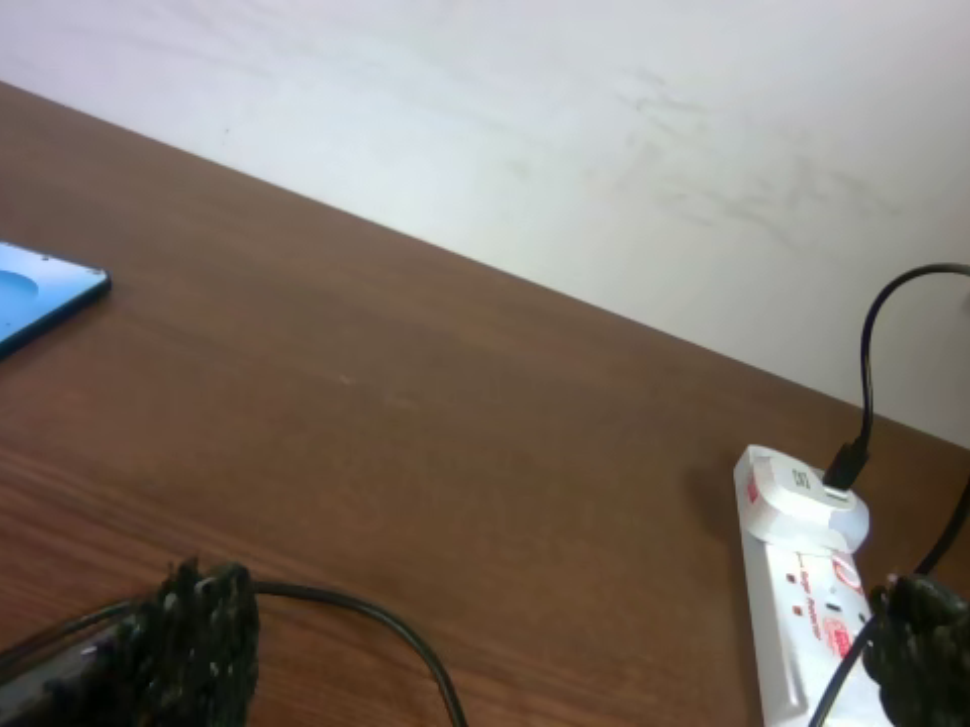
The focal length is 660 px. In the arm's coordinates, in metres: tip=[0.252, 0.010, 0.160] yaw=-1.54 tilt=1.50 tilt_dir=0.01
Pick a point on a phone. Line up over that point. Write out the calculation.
Phone: at (9, 291)
Going straight down, the gripper lands: below the image
Gap right in the image ≈ -0.271 m
Gap up in the image ≈ 0.254 m
Image right, in the arm's axes = (cos(yaw), sin(yaw)) = (cos(-1.54), sin(-1.54)) = (0.031, -1.000)
Image up, in the arm's axes = (-sin(yaw), cos(yaw)) = (1.000, 0.031)
Move = gap right · image right + gap up · image up = -0.271 · (0.031, -1.000) + 0.254 · (1.000, 0.031) = (0.246, 0.279) m
Goal = tip + move = (0.252, 0.010) + (0.246, 0.279) = (0.498, 0.289) m
Distance to move = √(0.246² + 0.279²) = 0.372 m
Already lined up (within 0.02 m)? 0.372 ≥ 0.02, so no
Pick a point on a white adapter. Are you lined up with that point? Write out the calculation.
White adapter: at (805, 522)
Going straight down, the gripper lands: below the image
Gap right in the image ≈ 0.176 m
Gap up in the image ≈ 0.211 m
Image right, in the arm's axes = (cos(yaw), sin(yaw)) = (cos(-1.54), sin(-1.54)) = (0.031, -1.000)
Image up, in the arm's axes = (-sin(yaw), cos(yaw)) = (1.000, 0.031)
Move = gap right · image right + gap up · image up = 0.176 · (0.031, -1.000) + 0.211 · (1.000, 0.031) = (0.216, -0.169) m
Goal = tip + move = (0.252, 0.010) + (0.216, -0.169) = (0.468, -0.159) m
Distance to move = √(0.216² + (-0.169)²) = 0.274 m
Lined up (within 0.02 m)? 0.274 ≥ 0.02, so no
